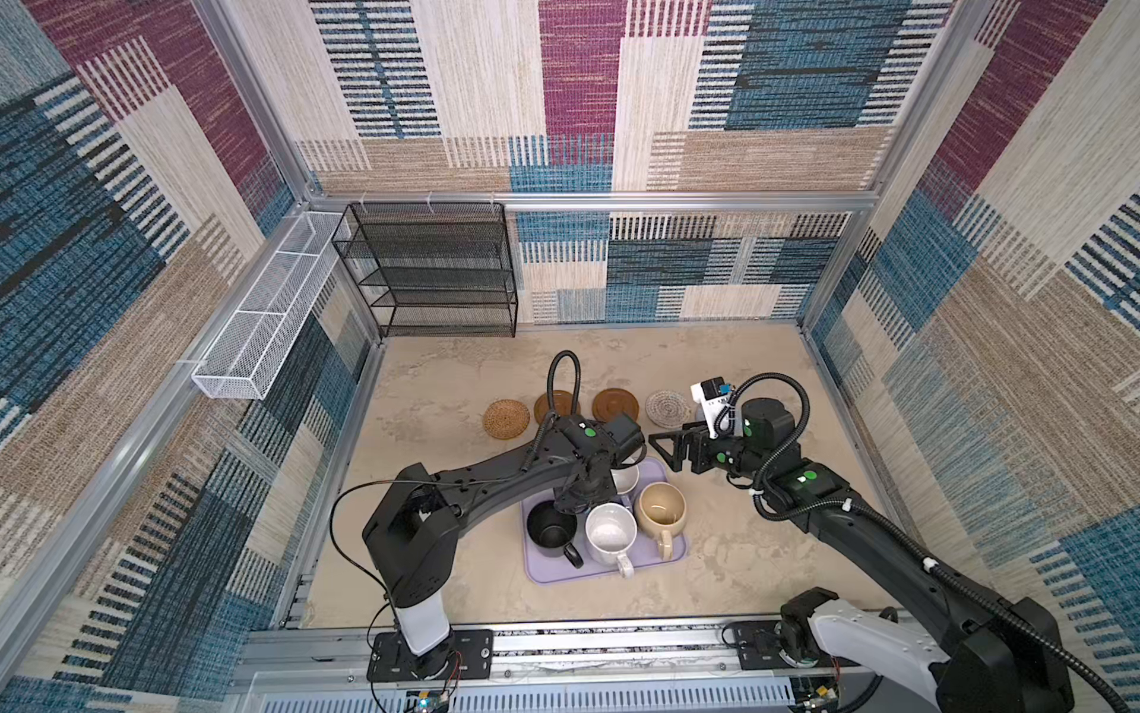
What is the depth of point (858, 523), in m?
0.520
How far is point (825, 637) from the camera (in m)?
0.622
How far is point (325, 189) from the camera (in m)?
0.941
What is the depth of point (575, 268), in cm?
112.8
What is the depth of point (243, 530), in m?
0.773
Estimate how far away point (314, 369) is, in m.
0.980
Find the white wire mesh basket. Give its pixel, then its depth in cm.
(254, 341), 73.8 cm
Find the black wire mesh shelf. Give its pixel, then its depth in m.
(418, 266), 1.111 m
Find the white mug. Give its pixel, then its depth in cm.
(611, 529), 86.6 cm
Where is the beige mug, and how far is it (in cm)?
(661, 507), 89.3 cm
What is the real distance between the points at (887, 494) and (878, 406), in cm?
18.8
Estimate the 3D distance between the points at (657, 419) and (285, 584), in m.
0.825
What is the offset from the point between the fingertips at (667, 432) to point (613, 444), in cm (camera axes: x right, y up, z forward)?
-10.8, 0.4, -14.7
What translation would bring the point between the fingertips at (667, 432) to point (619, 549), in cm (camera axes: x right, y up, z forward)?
-8.8, -19.4, -3.5
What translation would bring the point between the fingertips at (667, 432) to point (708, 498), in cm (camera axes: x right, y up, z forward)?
11.0, -15.1, 12.3
